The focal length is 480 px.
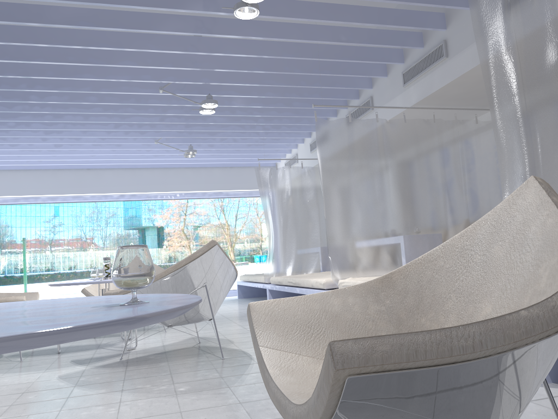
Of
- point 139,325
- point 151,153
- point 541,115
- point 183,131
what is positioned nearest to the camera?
point 139,325

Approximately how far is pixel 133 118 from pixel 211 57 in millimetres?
1910

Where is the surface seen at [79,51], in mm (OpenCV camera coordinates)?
(-1783, -1408, 4313)

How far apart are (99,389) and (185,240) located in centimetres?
823

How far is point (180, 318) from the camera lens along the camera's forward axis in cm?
319

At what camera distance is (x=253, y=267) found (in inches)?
431

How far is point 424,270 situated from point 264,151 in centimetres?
705

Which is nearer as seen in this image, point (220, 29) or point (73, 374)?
point (73, 374)

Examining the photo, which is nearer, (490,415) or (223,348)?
(490,415)

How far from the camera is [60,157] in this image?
7.78 metres

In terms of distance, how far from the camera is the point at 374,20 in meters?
3.95

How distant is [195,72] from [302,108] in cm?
182

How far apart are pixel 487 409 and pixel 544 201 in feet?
1.83

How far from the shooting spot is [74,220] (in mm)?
10067

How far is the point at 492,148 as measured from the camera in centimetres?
487

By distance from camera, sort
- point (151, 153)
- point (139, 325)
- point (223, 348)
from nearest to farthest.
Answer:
point (139, 325) < point (223, 348) < point (151, 153)

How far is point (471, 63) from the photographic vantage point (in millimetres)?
3839

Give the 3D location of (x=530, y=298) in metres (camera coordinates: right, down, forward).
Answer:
(0.52, 0.18, 1.00)

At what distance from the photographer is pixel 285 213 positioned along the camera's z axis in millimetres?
6511

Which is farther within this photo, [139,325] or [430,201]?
[430,201]

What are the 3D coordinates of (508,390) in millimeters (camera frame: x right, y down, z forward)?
(370, 291, 779)

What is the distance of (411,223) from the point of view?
177 inches

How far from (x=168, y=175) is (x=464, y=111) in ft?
18.3
